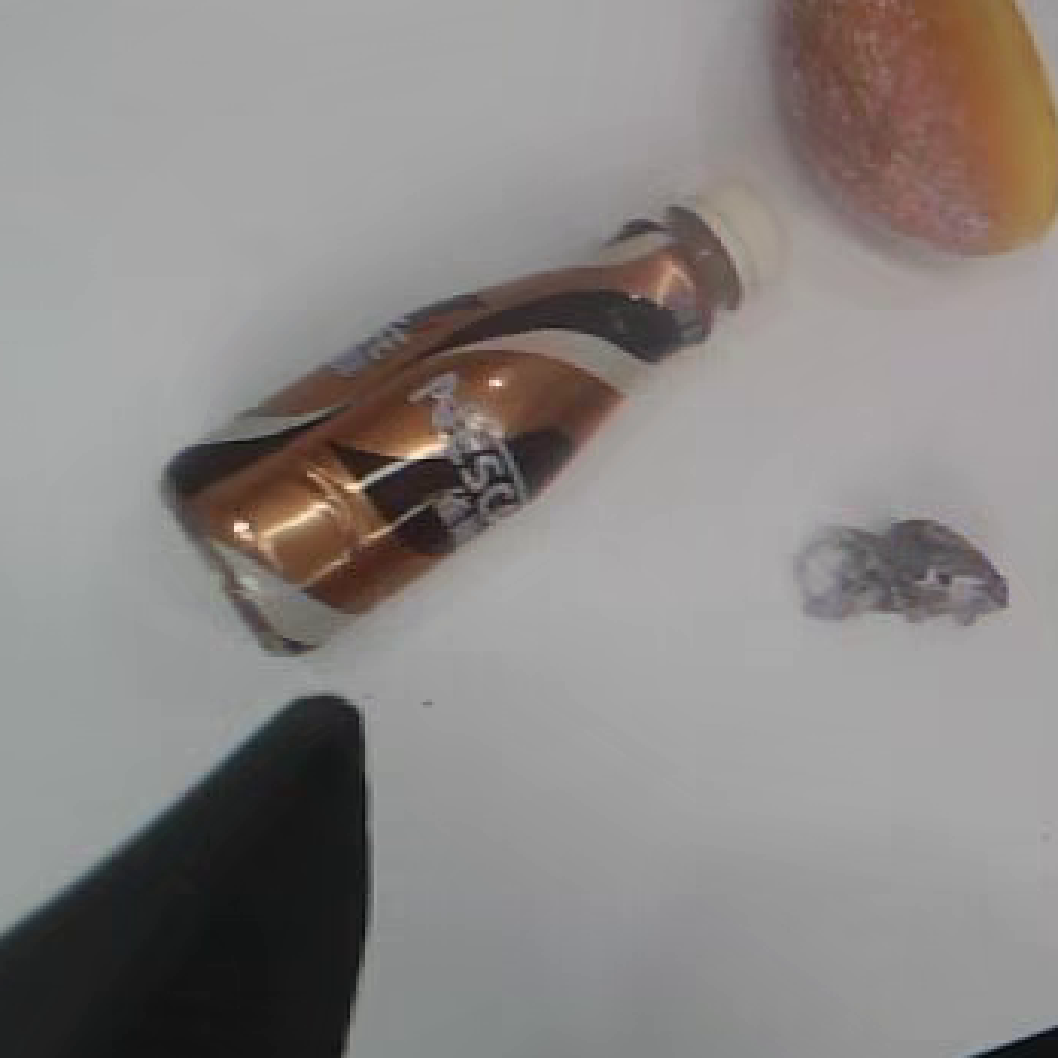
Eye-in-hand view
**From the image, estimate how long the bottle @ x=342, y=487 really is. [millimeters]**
It comes to about 164 millimeters.

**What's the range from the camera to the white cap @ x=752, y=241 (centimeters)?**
I'd estimate 39.3 centimeters.

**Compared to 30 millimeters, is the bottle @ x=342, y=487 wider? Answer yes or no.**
Yes.

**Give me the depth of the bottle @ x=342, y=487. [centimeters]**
Depth: 34.3 centimeters.

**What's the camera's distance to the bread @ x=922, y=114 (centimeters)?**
Its depth is about 38.4 centimeters.

